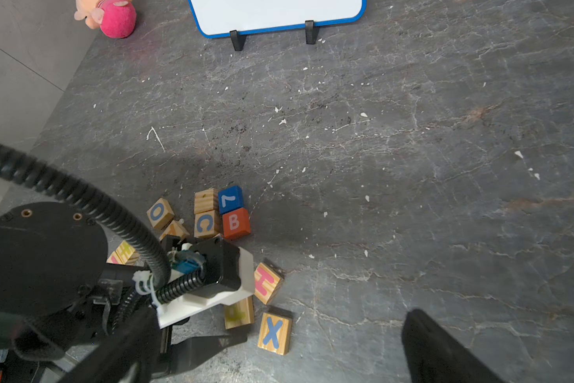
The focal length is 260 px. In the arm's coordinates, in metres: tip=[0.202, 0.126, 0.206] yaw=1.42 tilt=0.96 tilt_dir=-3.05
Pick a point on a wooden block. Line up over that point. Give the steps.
Wooden block: pixel (276, 325)
Where the gripper would land: (349, 313)
Gap right in the image ≈ -0.074 m
Gap up in the image ≈ -0.011 m
Image right, in the arm's axes = (cos(yaw), sin(yaw)) = (cos(1.42), sin(1.42)) = (0.150, 0.989)
Image up, in the arm's axes = (-sin(yaw), cos(yaw)) = (-0.989, 0.150)
Move = gap right · image right + gap up · image up = -0.074 · (0.150, 0.989) + (-0.011) · (-0.989, 0.150) = (0.000, -0.075) m
Target = tip + move = (0.202, 0.126) + (0.000, -0.075) = (0.202, 0.051) m
Distance to move = √(0.000² + (-0.075)²) = 0.075 m
Lined up before moving (within 0.02 m)? 0.075 ≥ 0.02, so no
